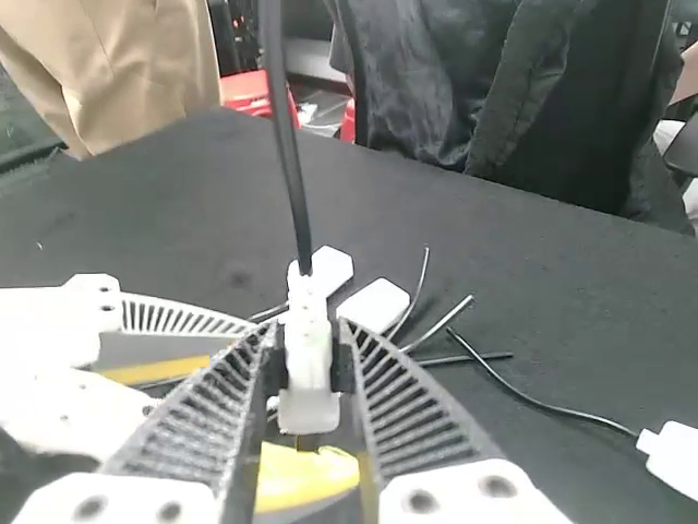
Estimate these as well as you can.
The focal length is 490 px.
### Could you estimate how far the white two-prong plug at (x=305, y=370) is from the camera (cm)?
12.0 cm or so.

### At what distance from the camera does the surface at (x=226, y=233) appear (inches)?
Roughly 18.6 in from the viewpoint.

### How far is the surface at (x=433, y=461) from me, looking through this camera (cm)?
Approximately 8.3 cm.

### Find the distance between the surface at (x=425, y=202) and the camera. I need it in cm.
Roughly 47.9 cm.

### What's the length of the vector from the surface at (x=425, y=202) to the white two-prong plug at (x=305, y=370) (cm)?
Estimated: 37.9 cm.

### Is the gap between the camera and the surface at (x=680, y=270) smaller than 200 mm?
No.

